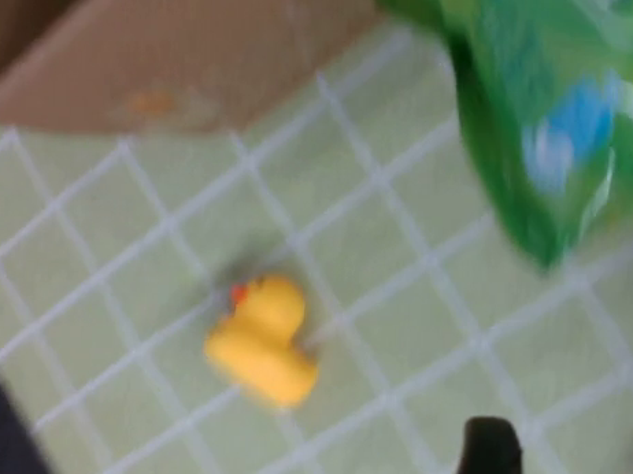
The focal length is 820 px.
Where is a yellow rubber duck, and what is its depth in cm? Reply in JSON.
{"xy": [248, 345], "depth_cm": 33.5}
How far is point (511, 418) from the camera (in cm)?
34.8
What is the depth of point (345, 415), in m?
0.369
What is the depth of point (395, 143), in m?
0.350
